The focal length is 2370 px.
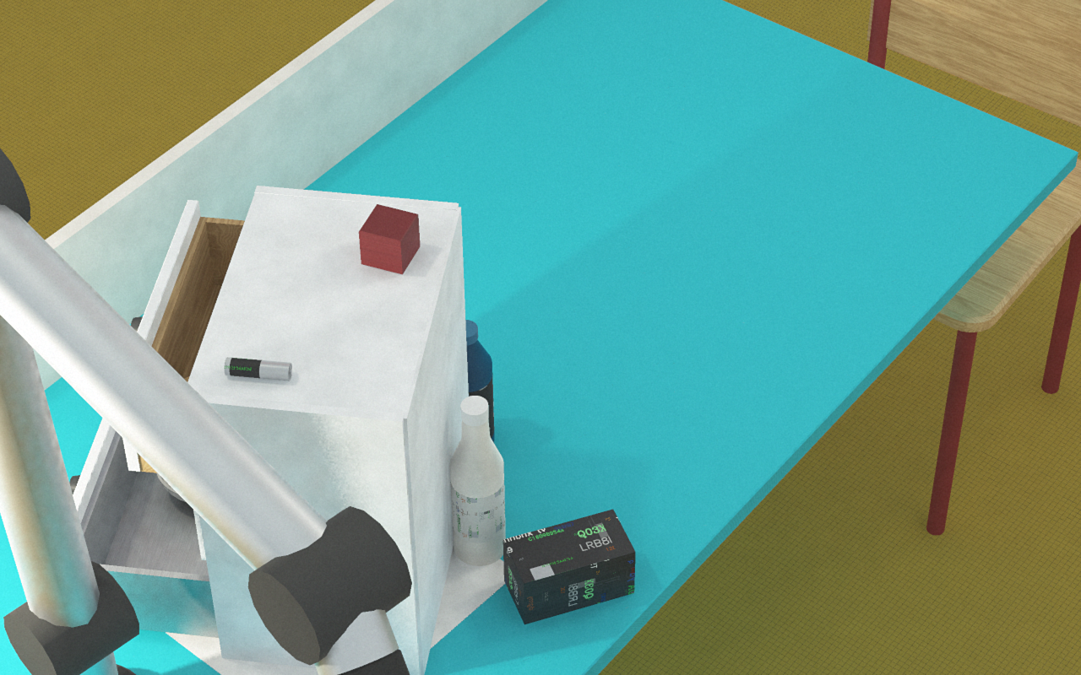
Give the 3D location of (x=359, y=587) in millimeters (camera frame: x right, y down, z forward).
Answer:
(-150, 207, 1962)

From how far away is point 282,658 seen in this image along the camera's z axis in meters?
2.593

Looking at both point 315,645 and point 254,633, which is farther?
point 254,633

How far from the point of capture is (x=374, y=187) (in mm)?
3187

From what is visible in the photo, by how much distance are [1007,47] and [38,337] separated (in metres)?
1.919

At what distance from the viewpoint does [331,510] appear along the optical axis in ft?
7.910

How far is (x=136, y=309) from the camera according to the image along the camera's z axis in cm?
299.5

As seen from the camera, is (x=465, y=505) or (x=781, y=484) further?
(x=781, y=484)

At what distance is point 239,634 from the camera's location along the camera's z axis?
8.445ft

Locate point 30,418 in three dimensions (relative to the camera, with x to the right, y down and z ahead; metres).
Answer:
(-0.476, 0.075, 2.211)

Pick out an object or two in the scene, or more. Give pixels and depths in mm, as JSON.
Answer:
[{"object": "cube", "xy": [389, 239], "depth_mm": 2430}, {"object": "bottle", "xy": [477, 488], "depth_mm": 2612}]

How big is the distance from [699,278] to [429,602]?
2.234 feet

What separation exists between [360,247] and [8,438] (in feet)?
1.429

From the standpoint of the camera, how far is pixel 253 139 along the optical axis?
304.4cm

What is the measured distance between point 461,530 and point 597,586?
167 millimetres

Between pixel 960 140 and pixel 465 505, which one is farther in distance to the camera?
pixel 960 140

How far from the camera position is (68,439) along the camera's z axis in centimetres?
285.2

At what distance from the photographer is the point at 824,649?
3491 mm
